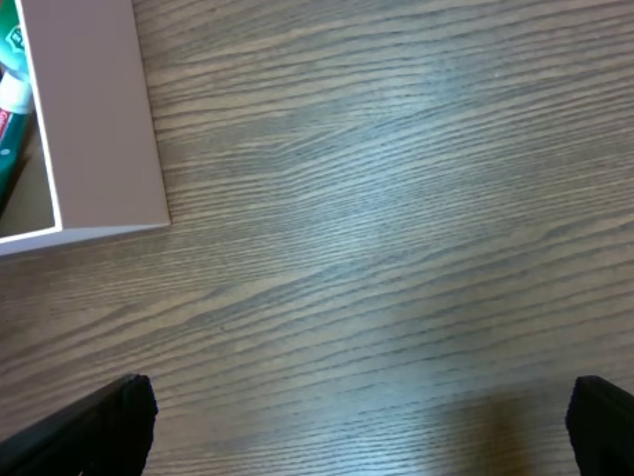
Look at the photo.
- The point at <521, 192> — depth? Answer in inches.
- The camera is 11.0 in from the point at <521, 192>.
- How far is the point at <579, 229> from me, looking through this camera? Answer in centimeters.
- Roughly 27.1 cm.
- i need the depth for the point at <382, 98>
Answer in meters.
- Looks like 0.295 m.
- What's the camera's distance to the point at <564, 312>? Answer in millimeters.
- Depth: 276 mm.
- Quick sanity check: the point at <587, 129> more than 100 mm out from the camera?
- yes
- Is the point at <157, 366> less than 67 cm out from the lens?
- yes
